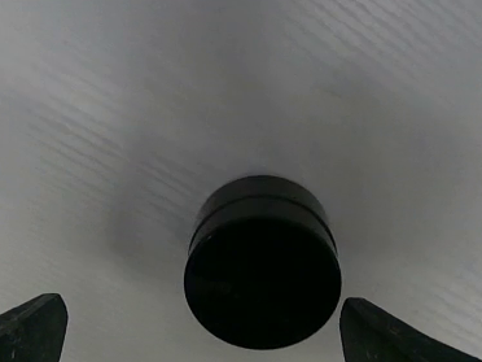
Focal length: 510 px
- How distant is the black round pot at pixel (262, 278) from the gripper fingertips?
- 2.0 cm.
